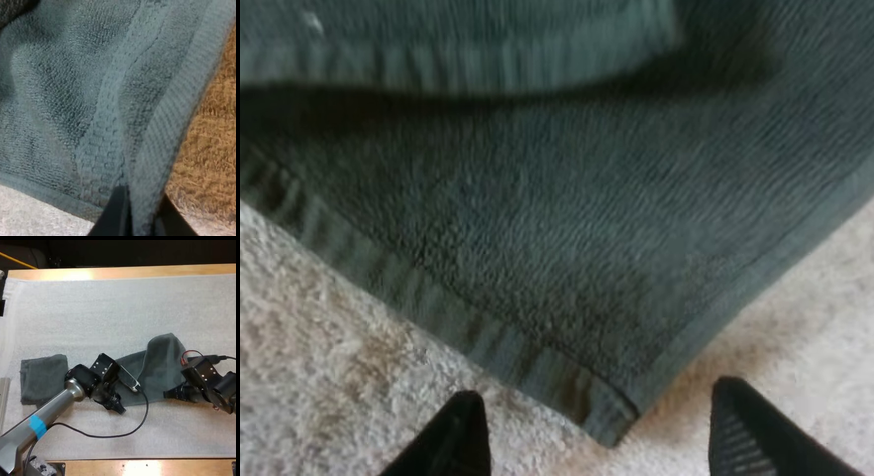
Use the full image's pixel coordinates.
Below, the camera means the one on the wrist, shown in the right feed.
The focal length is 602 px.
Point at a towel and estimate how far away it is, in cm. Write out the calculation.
Location: (538, 228)
Opposite edges: (274, 222), (841, 222)
Span in pixels = 841 - 274 = 567 px
Actual span ≈ 14.8 cm
Distance from the camera = focal length × actual span / span in pixels = 602 × 14.8 / 567 = 15.7 cm
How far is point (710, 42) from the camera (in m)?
0.155
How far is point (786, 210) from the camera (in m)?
0.162
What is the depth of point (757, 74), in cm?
15.7
